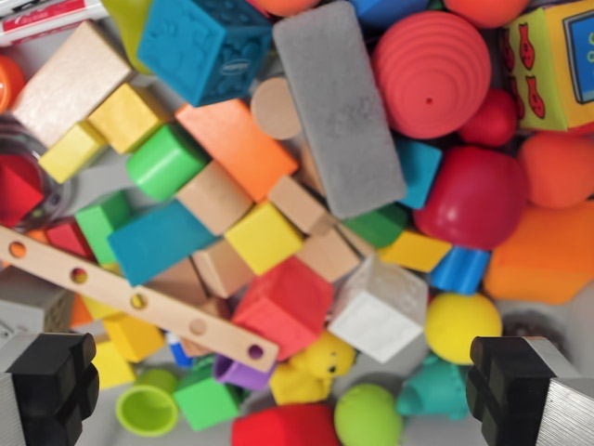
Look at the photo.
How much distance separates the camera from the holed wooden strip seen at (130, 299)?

roughly 36.9 centimetres

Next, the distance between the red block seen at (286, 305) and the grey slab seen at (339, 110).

roughly 15.0 centimetres

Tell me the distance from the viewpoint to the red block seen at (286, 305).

roughly 35.5 centimetres

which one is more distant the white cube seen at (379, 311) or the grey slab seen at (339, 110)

the white cube

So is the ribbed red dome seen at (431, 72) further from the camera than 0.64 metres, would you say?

no

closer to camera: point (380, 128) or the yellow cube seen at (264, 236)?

point (380, 128)

